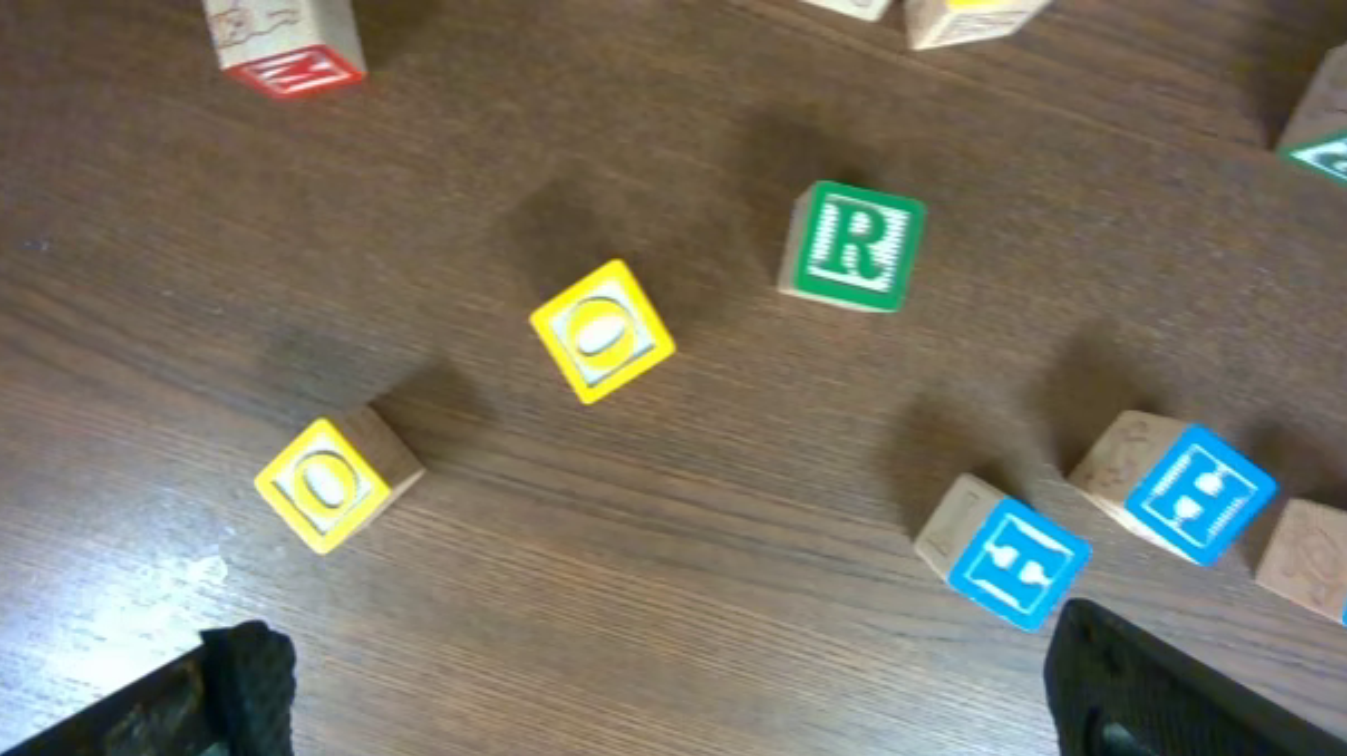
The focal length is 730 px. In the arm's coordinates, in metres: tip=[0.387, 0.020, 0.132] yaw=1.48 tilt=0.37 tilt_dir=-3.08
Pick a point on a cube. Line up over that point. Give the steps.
Cube: pixel (1000, 554)
Going straight down, the gripper lands at: (670, 467)
Gap right in the image ~ 0.093 m
Gap up in the image ~ -0.018 m
Image right, in the arm's axes = (cos(yaw), sin(yaw)) = (cos(1.48), sin(1.48)) = (0.091, 0.996)
Image up, in the arm's axes = (-sin(yaw), cos(yaw)) = (-0.996, 0.091)
Move = gap right * image right + gap up * image up = 0.093 * (0.091, 0.996) + (-0.018) * (-0.996, 0.091) = (0.026, 0.091) m
Goal = tip + move = (0.387, 0.020) + (0.026, 0.091) = (0.413, 0.111) m
Distance to move = sqrt(0.026**2 + 0.091**2) = 0.095 m
Already lined up (within 0.02 m)? 0.095 >= 0.02, so no
